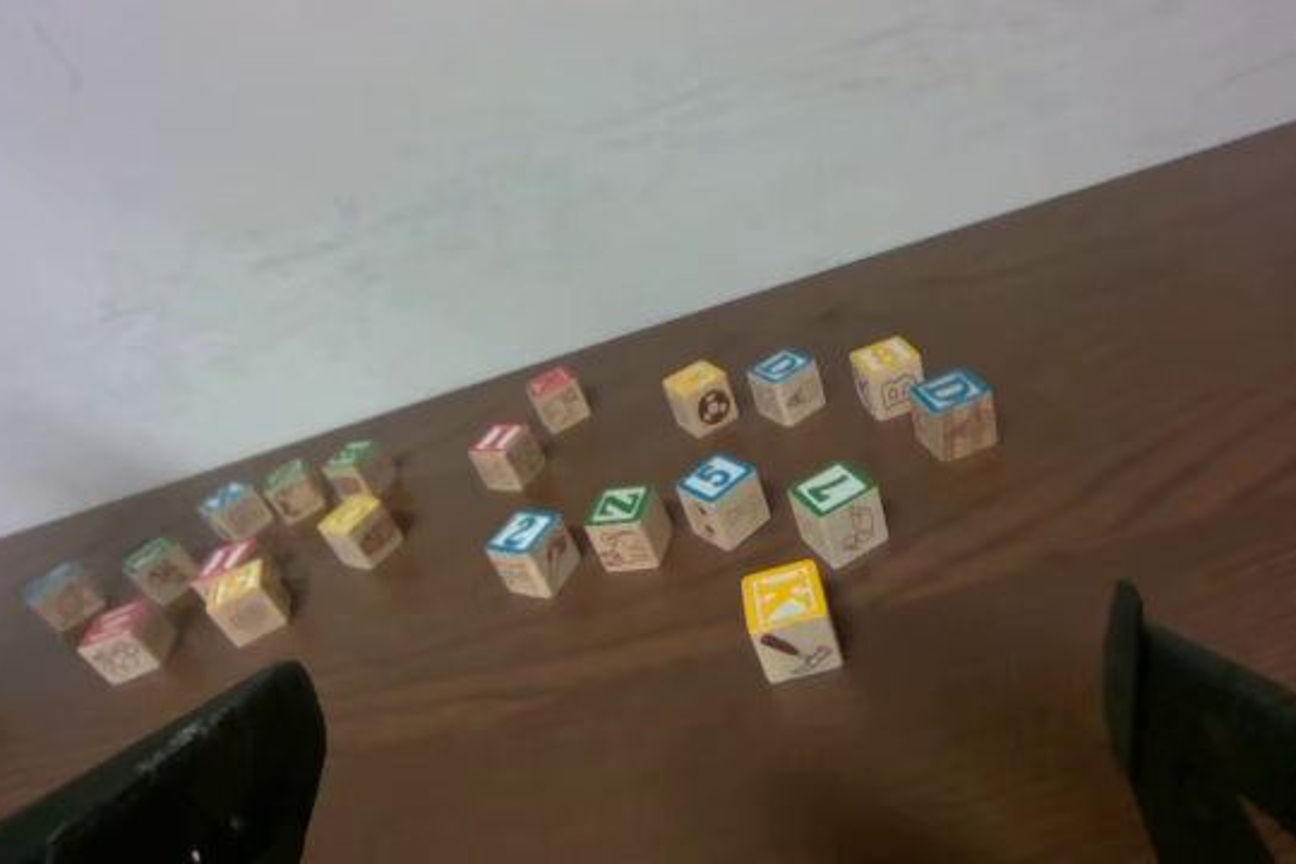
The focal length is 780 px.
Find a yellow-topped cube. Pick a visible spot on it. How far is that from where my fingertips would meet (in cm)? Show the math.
Where the fingertips would meet: at (689, 714), depth ≈ 9.5 cm
Yellow-topped cube: at (790, 632), depth ≈ 28.7 cm
Ahead = object depth - fingertip depth = 28.7 - 9.5 = 19.2 cm
Right of the fingertips ≈ 3.7 cm
Down from the fingertips ≈ 4.0 cm
Total distance = √(ahead² + right² + down²) = √(19.2² + 3.7² + 4.0²) = 20.0 cm
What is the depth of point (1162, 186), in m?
0.558
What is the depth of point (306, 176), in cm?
54.8
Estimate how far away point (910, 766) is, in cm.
25.7
